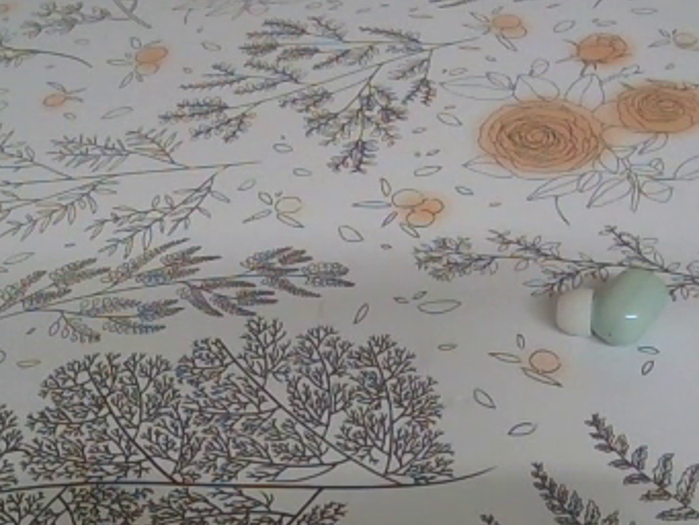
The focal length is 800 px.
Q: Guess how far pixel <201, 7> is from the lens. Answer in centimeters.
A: 35.0 cm
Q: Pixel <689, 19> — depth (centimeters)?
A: 31.2 cm
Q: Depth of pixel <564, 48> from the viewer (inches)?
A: 12.0 in
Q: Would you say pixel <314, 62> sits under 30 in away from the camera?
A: Yes
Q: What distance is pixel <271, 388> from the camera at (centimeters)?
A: 20.3 cm
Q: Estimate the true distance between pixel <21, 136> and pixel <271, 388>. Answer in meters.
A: 0.157 m
